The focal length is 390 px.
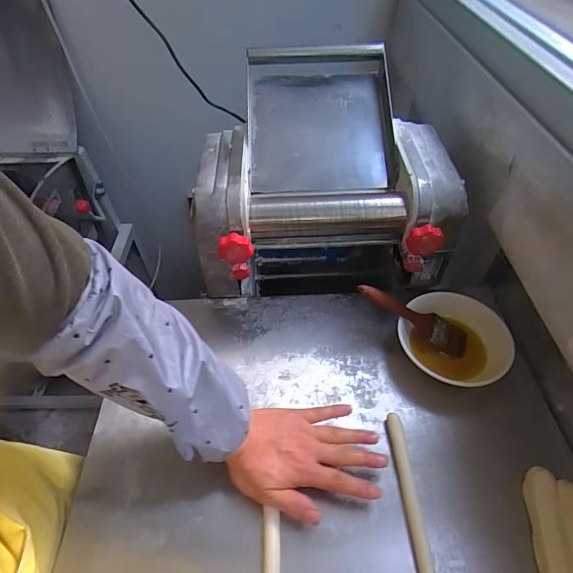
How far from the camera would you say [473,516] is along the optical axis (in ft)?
1.42

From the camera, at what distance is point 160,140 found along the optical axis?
102.7cm

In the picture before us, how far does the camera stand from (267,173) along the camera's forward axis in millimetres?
601

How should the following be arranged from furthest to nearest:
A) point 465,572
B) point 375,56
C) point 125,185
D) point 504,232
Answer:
point 125,185 → point 375,56 → point 504,232 → point 465,572

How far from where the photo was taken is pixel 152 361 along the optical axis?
0.33 meters

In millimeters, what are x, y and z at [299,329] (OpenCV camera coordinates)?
(20, 68, 600)

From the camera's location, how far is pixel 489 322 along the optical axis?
0.54 metres

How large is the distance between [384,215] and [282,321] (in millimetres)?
222

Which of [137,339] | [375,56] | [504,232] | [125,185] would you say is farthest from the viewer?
[125,185]

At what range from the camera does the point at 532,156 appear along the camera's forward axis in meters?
0.45

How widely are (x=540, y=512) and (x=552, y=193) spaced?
0.34m

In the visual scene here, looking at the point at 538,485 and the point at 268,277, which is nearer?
the point at 538,485

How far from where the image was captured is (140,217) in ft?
4.42

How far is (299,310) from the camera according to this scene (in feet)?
2.04

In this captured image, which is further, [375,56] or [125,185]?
[125,185]

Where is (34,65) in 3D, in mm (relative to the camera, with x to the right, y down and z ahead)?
(-655, -574, 1000)

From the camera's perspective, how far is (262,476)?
0.42m

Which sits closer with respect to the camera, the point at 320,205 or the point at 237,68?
the point at 320,205

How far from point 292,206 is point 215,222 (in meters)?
0.11

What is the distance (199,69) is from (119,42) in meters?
0.21

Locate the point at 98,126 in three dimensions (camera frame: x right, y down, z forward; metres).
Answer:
(-0.514, -0.438, 1.055)

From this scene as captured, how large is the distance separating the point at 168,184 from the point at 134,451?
88.9 centimetres

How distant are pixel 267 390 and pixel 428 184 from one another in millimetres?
354
